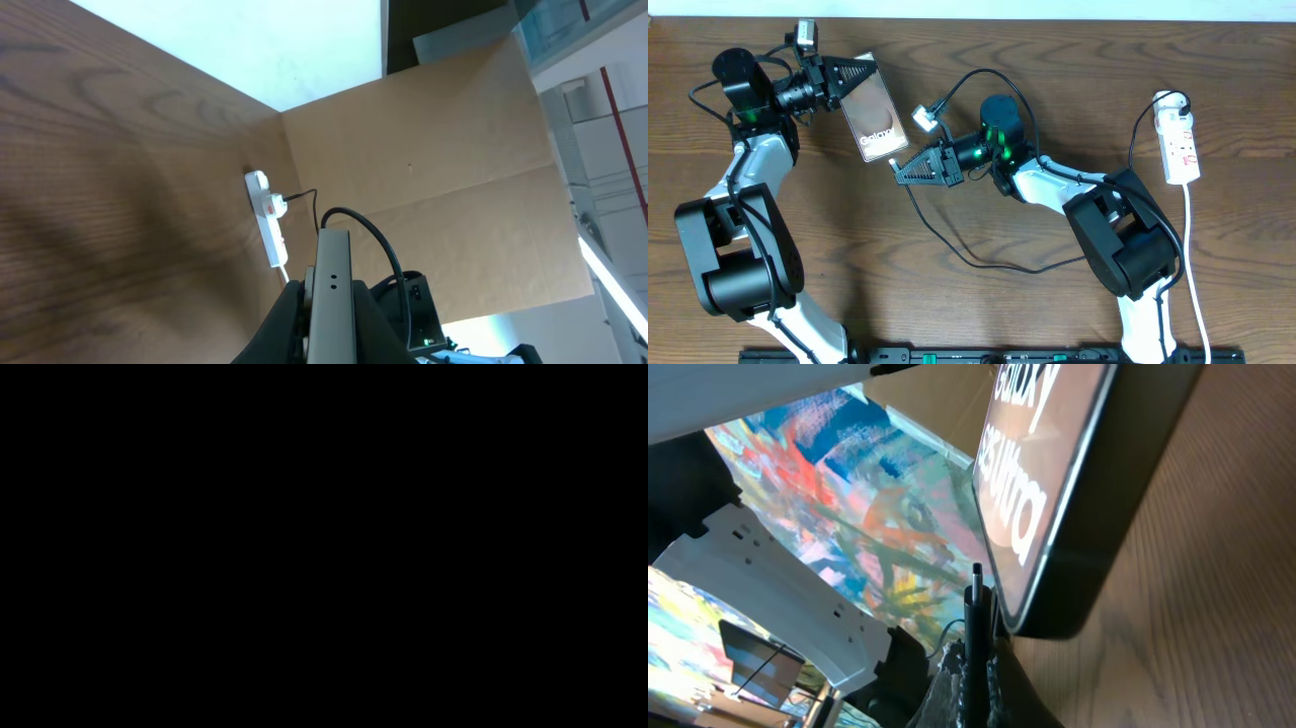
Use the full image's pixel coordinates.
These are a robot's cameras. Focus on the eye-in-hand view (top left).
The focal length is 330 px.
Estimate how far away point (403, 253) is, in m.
1.052
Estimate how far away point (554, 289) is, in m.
0.968
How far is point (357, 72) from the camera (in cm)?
90.8
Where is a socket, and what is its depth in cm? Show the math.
Pixel: (269, 227)
Endpoints: (258, 171), (286, 261)
Span in pixels = √((286 − 258)² + (261 − 171)²) = 94 px
Physical span ≈ 20.5 cm
Distance = focal length × physical span ÷ span in pixels = 330 × 20.5 ÷ 94 = 72.0 cm
